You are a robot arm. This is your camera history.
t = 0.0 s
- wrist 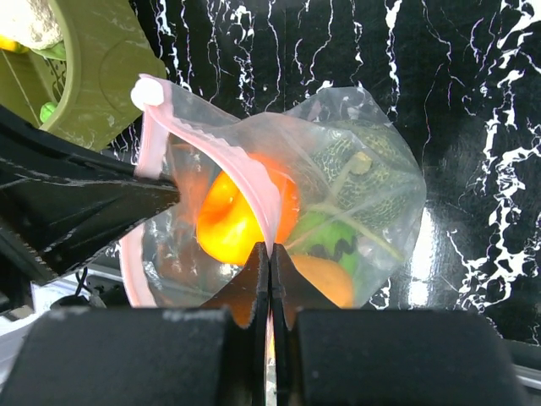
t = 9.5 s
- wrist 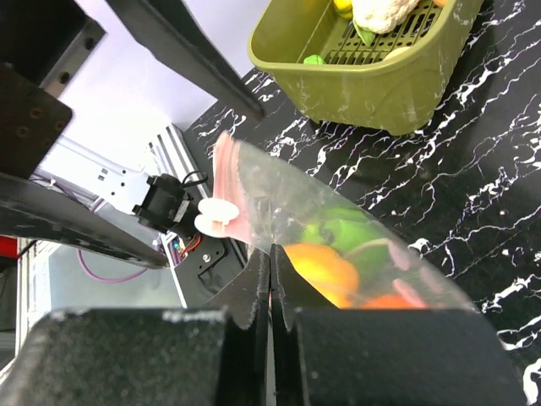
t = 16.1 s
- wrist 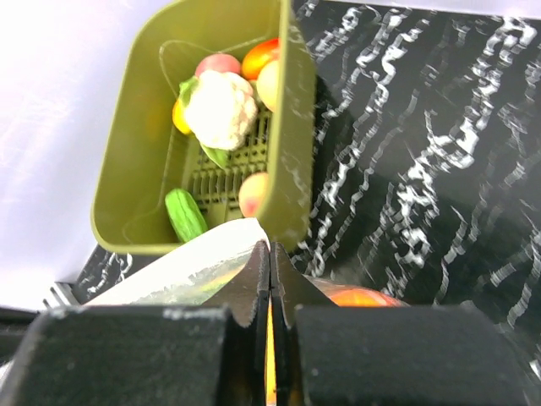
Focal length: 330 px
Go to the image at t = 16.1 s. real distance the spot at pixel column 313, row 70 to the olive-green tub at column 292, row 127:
164 millimetres
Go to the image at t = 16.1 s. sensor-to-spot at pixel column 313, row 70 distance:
495 millimetres
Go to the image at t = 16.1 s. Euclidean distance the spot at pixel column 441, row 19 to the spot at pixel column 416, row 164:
229 millimetres
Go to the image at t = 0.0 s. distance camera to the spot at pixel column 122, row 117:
464 millimetres
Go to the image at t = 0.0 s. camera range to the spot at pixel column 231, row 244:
226 millimetres
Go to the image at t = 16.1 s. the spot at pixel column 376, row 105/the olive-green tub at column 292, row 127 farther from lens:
the spot at pixel column 376, row 105
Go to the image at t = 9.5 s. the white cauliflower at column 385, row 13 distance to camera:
512 millimetres
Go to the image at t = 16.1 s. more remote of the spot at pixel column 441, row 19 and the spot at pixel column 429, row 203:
the spot at pixel column 441, row 19
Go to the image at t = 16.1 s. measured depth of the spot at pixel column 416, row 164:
431 millimetres
